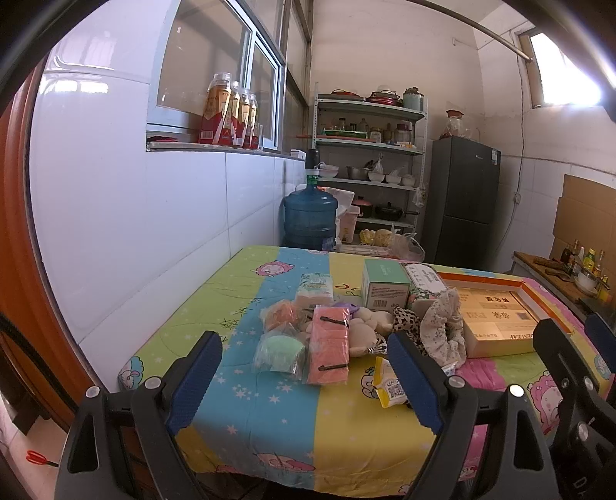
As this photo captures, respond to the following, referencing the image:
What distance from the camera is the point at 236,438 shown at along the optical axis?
180mm

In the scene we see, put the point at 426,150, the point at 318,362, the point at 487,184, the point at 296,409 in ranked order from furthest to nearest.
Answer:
the point at 426,150, the point at 487,184, the point at 318,362, the point at 296,409

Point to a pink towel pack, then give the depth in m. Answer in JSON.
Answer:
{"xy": [328, 348], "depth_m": 0.253}

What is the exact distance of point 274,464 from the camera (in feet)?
0.596

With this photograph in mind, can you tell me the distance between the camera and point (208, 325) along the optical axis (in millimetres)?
328

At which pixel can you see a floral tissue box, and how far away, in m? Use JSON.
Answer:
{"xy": [423, 284], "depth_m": 0.343}

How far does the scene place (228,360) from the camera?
26.8cm

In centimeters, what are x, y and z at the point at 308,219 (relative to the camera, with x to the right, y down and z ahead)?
(1.6, -22.9, 109.4)

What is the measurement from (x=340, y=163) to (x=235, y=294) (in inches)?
82.67

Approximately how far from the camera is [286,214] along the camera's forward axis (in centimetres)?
112.8

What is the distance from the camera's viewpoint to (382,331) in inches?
11.19

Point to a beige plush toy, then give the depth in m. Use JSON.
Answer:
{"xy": [366, 327], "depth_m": 0.280}

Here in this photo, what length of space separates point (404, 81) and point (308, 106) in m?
1.080

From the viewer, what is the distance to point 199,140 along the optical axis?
1.421 feet

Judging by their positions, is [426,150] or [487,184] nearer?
[487,184]

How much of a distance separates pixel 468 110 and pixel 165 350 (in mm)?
3073

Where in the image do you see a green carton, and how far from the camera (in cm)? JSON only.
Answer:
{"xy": [385, 286], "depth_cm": 33.5}

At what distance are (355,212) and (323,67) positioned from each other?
1730mm

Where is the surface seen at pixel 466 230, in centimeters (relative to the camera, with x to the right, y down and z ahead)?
(143.4, -33.7, 173.6)

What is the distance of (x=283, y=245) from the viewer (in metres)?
1.203

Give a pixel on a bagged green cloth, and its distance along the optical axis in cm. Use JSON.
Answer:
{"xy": [278, 352], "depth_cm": 24.5}

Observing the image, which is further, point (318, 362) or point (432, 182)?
point (432, 182)

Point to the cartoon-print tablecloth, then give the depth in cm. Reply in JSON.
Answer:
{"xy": [269, 415], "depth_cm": 20.3}
